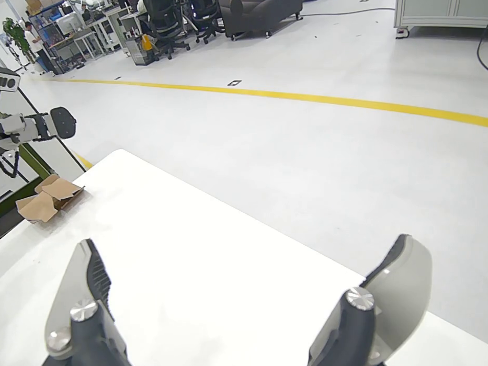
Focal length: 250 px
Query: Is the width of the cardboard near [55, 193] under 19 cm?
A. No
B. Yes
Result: B. Yes
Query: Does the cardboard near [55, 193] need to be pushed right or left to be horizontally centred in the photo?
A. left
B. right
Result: B. right
